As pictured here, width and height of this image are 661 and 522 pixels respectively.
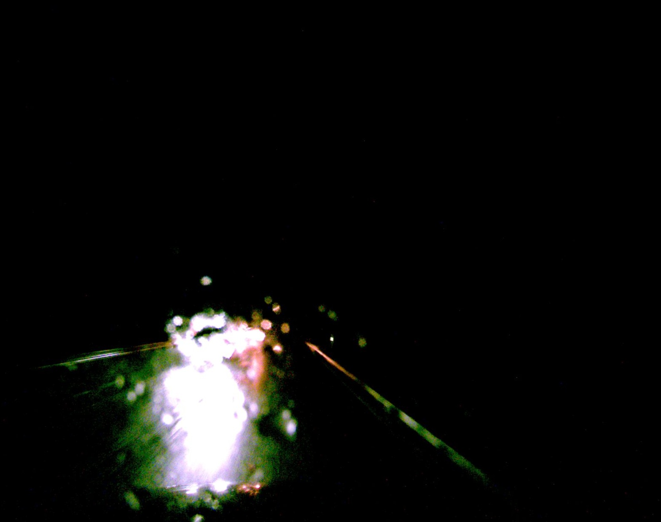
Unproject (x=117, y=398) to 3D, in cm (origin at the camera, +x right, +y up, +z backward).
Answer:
(-464, -292, -830)

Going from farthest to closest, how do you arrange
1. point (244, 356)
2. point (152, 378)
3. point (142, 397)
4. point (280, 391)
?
point (244, 356) → point (152, 378) → point (280, 391) → point (142, 397)

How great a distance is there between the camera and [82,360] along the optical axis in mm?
11261

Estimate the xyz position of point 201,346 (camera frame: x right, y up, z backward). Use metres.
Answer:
(-5.81, -3.76, -17.96)

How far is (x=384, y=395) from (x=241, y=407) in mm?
2854

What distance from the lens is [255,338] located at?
42970mm

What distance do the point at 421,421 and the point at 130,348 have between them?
1303 cm

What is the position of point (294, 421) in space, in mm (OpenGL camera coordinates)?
(-549, -2518, -6347)

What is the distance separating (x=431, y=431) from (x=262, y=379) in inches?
261

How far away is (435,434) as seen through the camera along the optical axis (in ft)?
17.4

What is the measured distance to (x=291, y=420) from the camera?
6426mm

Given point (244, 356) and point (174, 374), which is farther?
point (244, 356)

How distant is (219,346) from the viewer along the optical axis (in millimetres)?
18380

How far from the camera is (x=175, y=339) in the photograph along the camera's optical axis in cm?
2268

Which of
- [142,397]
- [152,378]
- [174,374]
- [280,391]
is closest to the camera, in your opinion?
[142,397]

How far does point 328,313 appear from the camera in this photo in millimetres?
46395

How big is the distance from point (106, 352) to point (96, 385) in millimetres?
3928

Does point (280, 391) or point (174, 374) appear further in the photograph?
point (174, 374)

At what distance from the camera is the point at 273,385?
9960 mm

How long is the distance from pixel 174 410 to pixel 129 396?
7.19ft

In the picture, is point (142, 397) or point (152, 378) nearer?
point (142, 397)

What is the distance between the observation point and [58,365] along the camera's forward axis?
10.0 m

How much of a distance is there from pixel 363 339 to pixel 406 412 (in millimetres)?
17851
